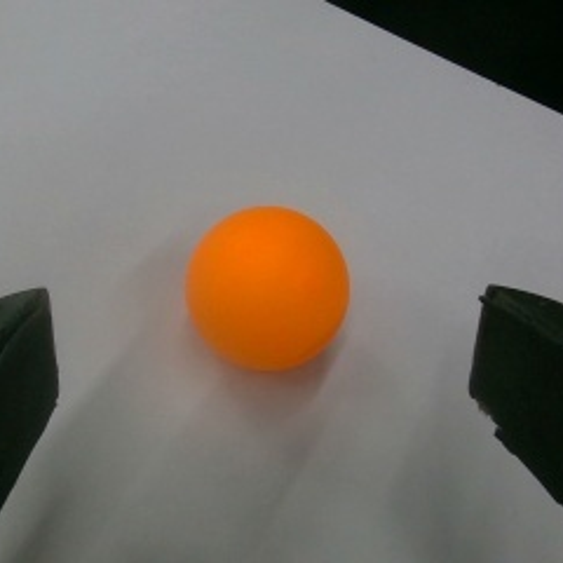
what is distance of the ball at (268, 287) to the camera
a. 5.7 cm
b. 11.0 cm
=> b
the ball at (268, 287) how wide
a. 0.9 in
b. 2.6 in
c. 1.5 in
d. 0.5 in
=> c
